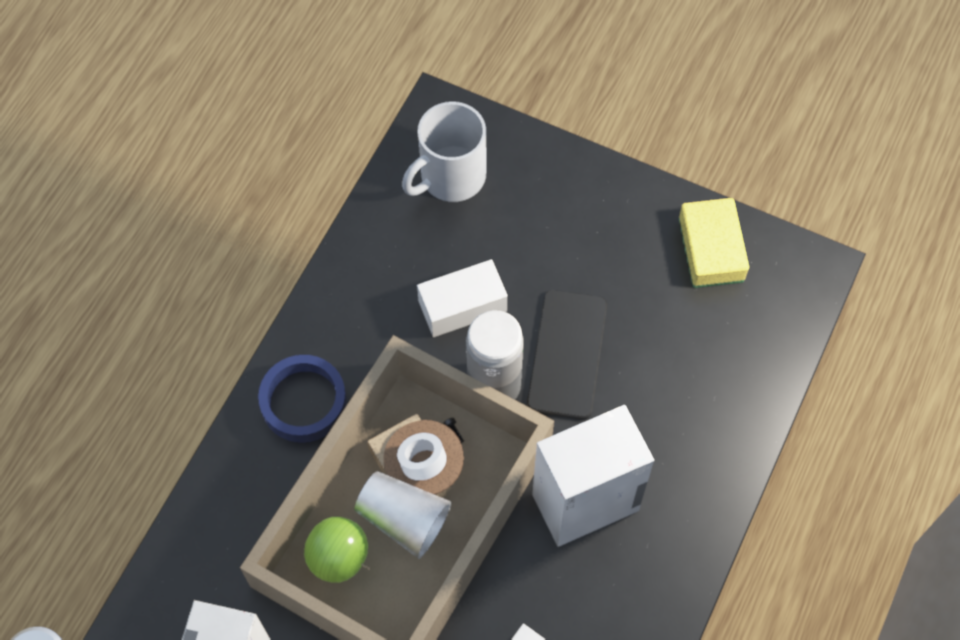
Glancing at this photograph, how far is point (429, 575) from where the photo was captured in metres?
1.62

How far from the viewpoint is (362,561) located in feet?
5.20

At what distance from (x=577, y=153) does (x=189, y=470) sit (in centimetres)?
59.6

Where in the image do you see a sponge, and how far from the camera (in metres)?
(713, 243), 1.745 metres

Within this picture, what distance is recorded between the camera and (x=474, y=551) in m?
1.55

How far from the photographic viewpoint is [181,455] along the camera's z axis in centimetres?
255.1

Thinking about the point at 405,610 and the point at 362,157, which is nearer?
the point at 405,610

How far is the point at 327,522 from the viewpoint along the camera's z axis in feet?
5.19

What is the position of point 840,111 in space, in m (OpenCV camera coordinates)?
(0.672, -0.389, 2.829)

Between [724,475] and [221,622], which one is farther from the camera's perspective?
[724,475]

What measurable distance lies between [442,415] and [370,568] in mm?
200

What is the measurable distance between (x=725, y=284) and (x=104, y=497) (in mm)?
1230

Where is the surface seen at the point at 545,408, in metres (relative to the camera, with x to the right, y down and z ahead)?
(0.073, 0.099, 1.691)

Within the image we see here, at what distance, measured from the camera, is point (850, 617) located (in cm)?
243.0

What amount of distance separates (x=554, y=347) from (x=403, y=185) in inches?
10.10

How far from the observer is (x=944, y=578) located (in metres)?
2.05

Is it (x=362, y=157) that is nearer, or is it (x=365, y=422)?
(x=365, y=422)

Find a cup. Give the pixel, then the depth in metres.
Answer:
[403, 512], 1.566 metres

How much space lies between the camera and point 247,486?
1664 mm
